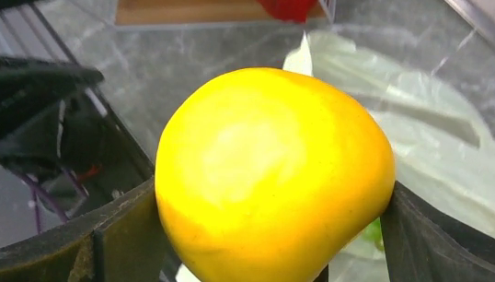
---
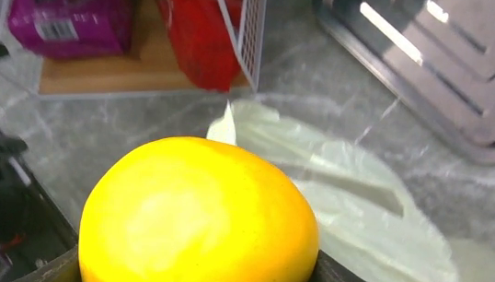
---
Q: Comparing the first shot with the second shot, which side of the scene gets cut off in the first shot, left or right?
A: right
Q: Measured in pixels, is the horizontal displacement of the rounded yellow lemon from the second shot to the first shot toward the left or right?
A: right
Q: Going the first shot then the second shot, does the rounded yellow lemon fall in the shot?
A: yes
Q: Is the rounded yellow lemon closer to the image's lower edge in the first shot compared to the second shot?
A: no
